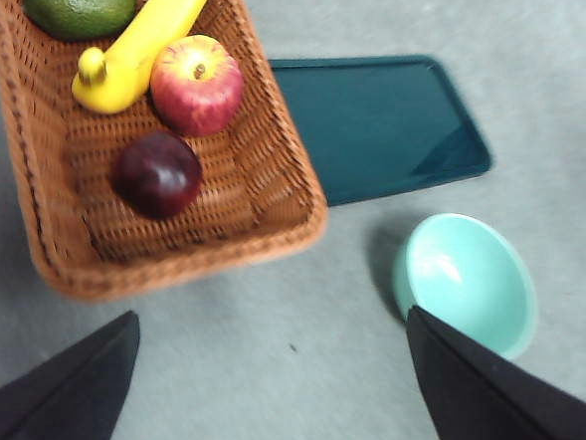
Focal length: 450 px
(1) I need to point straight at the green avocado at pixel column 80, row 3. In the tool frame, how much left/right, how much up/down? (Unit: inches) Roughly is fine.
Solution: left by 6 inches, up by 4 inches
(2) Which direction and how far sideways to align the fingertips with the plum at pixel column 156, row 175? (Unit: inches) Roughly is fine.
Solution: left by 3 inches
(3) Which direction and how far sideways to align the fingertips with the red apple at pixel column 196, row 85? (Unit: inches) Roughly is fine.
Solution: left by 2 inches
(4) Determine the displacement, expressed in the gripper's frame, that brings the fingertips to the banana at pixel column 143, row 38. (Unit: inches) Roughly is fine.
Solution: left by 4 inches, up by 3 inches, forward by 11 inches
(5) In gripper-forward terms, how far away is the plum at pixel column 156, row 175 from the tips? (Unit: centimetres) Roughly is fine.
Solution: ~18 centimetres
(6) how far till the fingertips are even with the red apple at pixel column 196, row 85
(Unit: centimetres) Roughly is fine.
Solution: ~23 centimetres
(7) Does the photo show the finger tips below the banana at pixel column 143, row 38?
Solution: yes
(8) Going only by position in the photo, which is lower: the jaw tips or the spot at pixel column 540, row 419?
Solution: the spot at pixel column 540, row 419
